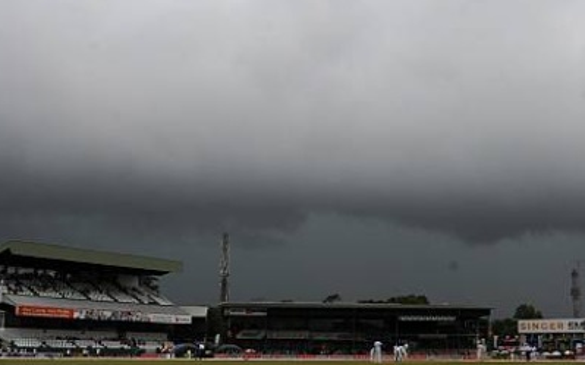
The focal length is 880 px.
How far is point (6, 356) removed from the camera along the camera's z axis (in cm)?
7042

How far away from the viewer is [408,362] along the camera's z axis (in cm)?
6642

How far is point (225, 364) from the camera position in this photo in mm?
57823

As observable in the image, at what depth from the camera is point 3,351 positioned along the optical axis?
80587 mm

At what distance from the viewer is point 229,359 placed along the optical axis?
240 feet

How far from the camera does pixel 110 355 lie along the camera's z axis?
8043cm

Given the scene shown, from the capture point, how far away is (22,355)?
243ft

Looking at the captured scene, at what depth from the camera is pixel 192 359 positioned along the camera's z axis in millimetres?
71184
